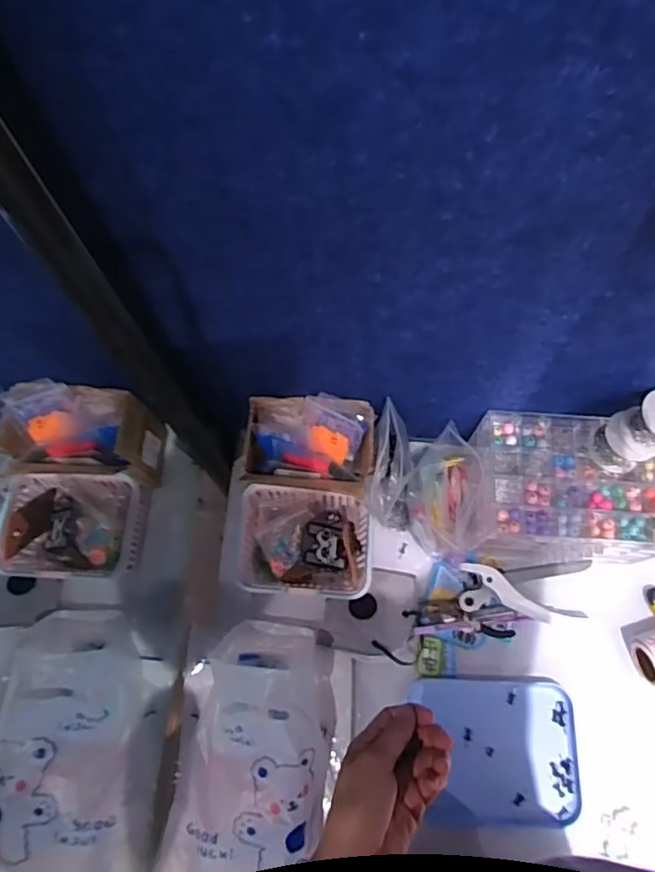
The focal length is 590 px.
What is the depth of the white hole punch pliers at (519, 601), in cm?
72.2
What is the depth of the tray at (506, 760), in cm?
67.7
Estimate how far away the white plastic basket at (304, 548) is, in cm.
71.4
